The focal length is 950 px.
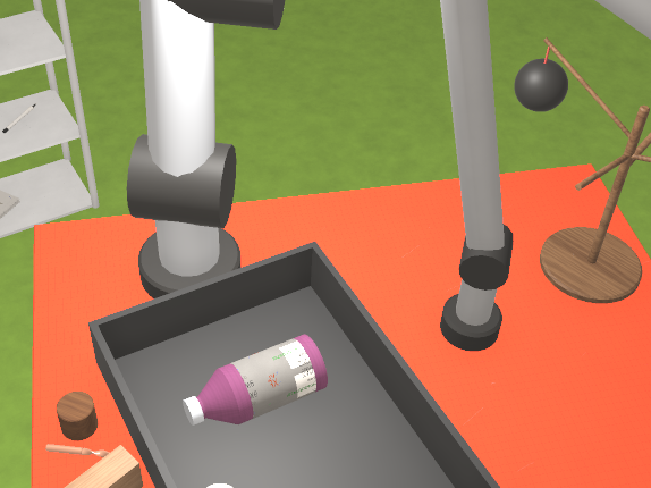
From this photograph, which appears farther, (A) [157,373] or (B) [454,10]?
(A) [157,373]

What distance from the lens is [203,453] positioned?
1061mm

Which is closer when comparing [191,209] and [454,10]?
[454,10]

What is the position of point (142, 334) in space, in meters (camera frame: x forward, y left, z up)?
(1.141, 0.221, -0.109)

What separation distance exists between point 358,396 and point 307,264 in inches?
7.43

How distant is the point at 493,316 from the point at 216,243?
1.183 feet

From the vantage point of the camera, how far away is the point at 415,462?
3.494 feet

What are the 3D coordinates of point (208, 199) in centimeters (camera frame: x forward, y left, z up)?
(109.3, 13.6, 5.2)

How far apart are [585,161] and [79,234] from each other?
1.941m

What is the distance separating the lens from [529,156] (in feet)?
9.421

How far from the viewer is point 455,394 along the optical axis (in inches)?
44.77

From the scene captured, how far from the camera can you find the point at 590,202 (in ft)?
4.562

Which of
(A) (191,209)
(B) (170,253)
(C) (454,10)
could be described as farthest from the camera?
(B) (170,253)

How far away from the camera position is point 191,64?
3.312 feet

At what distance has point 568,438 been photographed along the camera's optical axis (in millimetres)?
1100

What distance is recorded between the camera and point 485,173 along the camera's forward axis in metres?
1.003

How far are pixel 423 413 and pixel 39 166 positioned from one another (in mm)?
1977

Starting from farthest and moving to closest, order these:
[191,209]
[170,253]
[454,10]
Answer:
[170,253]
[191,209]
[454,10]

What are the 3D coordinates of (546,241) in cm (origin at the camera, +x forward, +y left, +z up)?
(131.1, -30.5, 0.4)

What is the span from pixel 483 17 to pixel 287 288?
18.73 inches

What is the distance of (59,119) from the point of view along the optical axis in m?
2.490

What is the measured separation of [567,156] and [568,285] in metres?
1.710

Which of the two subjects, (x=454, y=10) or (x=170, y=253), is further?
(x=170, y=253)
